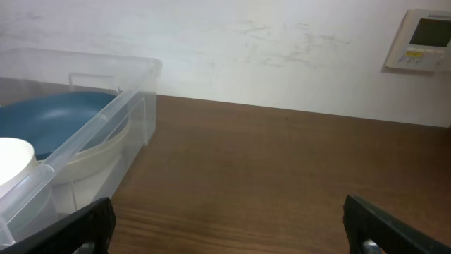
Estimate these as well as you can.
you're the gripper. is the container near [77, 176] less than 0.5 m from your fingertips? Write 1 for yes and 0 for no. 1
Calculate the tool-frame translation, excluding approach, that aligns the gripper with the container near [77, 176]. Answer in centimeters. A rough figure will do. left 16 cm and down 8 cm
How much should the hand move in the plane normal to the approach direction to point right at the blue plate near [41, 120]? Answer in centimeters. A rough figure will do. left 32 cm and down 8 cm
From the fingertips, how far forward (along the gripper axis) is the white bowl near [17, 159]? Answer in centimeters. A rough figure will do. 7 cm
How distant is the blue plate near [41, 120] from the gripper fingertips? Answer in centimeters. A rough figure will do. 43 cm
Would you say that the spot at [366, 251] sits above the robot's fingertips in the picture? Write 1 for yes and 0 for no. 0
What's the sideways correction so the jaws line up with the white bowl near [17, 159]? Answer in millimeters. left 151 mm
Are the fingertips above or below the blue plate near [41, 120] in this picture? below
